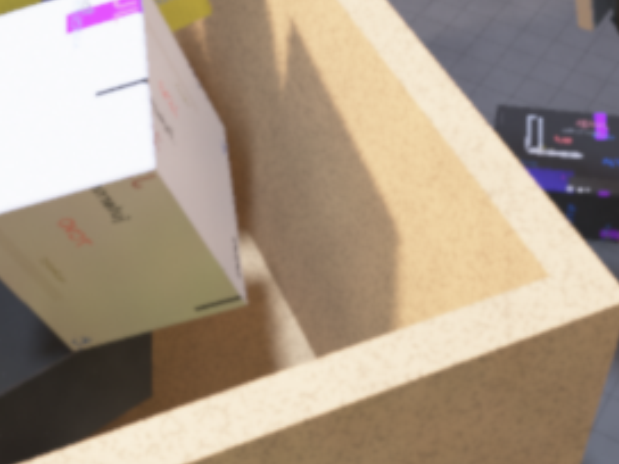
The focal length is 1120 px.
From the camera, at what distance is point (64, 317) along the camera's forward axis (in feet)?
1.343

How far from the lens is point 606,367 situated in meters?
0.294

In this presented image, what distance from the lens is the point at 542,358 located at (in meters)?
0.277

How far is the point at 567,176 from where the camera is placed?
569 millimetres

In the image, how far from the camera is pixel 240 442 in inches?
9.75
